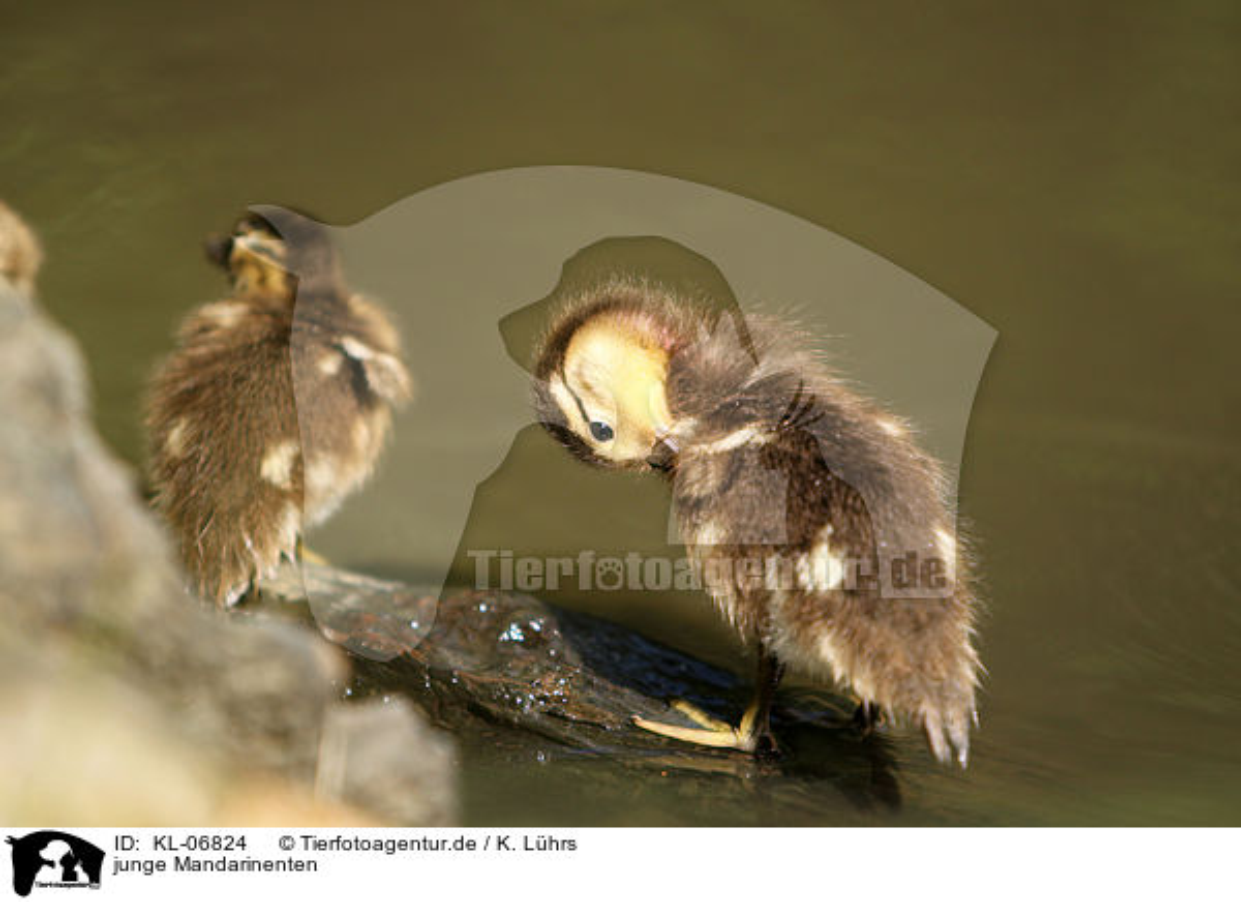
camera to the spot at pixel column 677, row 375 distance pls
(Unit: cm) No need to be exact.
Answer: 38 cm
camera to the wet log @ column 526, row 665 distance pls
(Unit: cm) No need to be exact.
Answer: 39 cm
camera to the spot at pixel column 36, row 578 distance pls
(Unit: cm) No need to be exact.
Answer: 24 cm
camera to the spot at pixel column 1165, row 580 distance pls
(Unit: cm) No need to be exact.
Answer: 44 cm
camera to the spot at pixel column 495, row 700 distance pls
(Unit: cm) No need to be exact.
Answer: 38 cm
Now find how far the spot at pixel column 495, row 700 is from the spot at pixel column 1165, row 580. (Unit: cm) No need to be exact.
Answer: 18 cm
